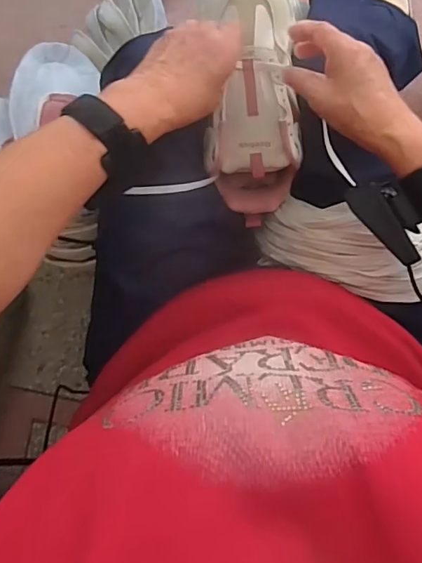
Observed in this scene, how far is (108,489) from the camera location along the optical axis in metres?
0.221

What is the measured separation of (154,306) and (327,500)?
0.305 metres

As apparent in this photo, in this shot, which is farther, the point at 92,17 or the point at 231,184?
the point at 92,17

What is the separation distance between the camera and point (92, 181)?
329mm

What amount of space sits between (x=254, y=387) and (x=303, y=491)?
5.3 cm

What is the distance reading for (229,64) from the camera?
366 millimetres

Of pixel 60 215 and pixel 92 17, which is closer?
pixel 60 215

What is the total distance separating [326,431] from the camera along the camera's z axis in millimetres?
240

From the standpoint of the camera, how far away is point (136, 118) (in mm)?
328

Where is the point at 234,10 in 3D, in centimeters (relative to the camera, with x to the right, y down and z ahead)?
(2.1, -25.2, 41.6)

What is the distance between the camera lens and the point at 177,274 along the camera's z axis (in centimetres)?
49.8

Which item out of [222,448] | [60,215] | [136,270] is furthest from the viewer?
[136,270]

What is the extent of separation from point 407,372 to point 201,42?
0.293 meters

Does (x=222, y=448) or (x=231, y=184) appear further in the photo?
(x=231, y=184)

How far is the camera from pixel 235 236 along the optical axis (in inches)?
20.07

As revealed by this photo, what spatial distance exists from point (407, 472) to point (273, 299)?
0.613ft

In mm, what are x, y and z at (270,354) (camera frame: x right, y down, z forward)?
(36, 37, 307)

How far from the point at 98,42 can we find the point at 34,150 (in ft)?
1.605

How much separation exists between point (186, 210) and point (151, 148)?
0.244ft

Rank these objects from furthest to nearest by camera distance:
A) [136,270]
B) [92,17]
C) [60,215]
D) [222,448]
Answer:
[92,17] > [136,270] > [60,215] > [222,448]

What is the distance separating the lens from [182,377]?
28.4 cm

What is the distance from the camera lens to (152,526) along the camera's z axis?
0.215m

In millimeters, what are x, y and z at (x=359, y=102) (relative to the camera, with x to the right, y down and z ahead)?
(109, -132, 335)
